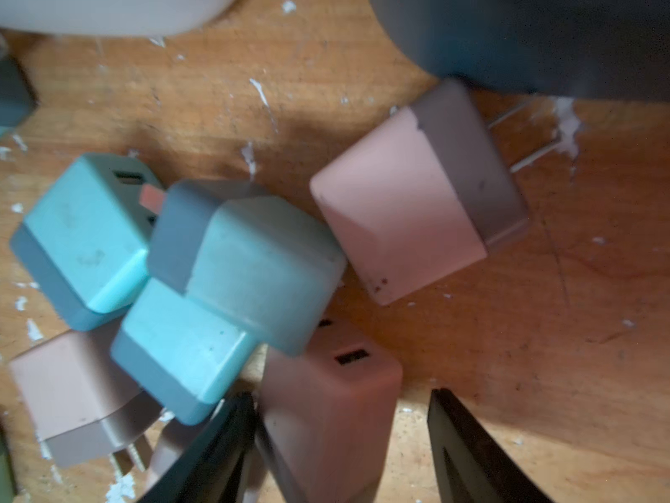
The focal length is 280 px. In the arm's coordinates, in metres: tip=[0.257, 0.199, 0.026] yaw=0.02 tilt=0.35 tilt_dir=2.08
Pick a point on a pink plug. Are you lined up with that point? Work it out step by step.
Pink plug: at (330, 414)
Spot straight below the gripper: (343, 406)
Gap right in the picture: about 0.000 m
Gap up in the picture: about 0.014 m, ignoring height (the point only appears below the landing spot because of the viewpoint)
Picture right, in the arm's axes = (cos(yaw), sin(yaw)) = (cos(0.02), sin(0.02)) = (1.000, 0.020)
Picture up, in the arm's axes = (-sin(yaw), cos(yaw)) = (-0.020, 1.000)
Move = gap right * picture right + gap up * picture up = 0.000 * (1.000, 0.020) + 0.014 * (-0.020, 1.000) = (0.000, 0.014) m
Goal = tip + move = (0.257, 0.199) + (0.000, 0.014) = (0.257, 0.213) m
Length of the move = sqrt(0.000^2 + 0.014^2) = 0.014 m
Lined up (within 0.02 m)? 0.014 < 0.02, so yes
